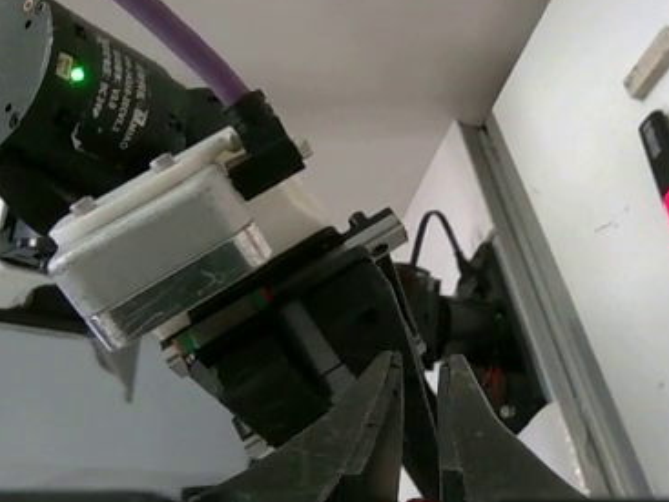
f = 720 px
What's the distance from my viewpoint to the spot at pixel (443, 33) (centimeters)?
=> Around 76.6 centimeters
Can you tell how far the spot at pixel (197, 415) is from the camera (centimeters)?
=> Around 314.7 centimeters
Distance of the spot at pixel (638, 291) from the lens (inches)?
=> Around 19.0 inches
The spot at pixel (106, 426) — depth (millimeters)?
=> Around 3063 millimeters
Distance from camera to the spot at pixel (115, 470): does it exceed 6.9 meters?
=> No
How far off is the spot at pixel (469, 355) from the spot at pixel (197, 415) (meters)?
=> Around 2.684 meters
